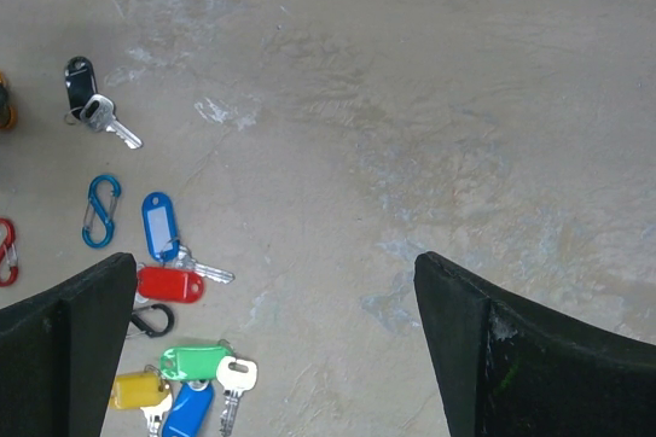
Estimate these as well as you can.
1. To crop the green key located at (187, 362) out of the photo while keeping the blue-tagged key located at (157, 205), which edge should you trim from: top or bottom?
bottom
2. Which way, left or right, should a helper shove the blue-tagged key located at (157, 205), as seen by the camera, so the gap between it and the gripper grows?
left
